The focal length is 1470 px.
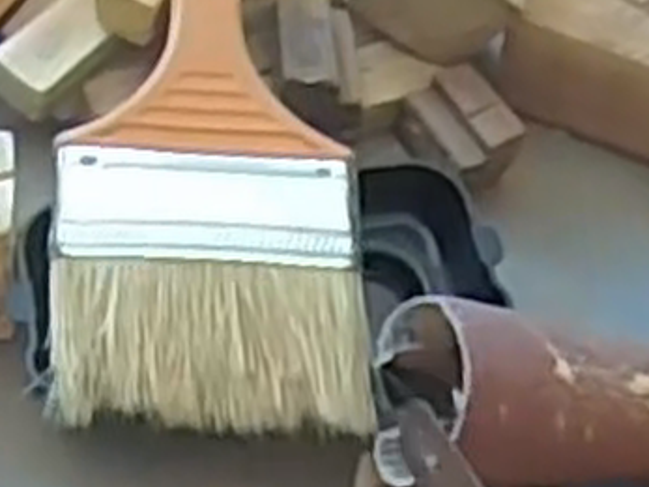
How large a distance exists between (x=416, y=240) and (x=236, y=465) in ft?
0.233

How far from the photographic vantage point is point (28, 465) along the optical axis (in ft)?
1.110

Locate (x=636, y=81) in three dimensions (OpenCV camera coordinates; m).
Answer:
(0.080, -0.042, 0.389)

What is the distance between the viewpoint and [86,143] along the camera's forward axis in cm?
33.3

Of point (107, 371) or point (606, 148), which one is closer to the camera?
point (107, 371)

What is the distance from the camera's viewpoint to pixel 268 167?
0.336 m

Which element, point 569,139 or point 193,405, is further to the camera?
point 569,139

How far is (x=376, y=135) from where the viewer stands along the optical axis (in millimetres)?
401

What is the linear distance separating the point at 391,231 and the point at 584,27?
78mm

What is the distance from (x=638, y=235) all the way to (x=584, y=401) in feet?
0.311

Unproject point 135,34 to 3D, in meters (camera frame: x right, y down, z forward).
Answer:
(-0.049, -0.054, 0.376)

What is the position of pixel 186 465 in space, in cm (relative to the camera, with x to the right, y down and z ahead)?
(-3.2, 5.1, 34.2)

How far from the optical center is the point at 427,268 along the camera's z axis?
363 millimetres

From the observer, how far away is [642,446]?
0.318 m

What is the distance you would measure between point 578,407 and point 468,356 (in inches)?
1.12

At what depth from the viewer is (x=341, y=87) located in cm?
37.7

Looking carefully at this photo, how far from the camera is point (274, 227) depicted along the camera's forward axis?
32.9cm

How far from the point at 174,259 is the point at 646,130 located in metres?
0.143

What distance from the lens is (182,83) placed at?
1.136 feet
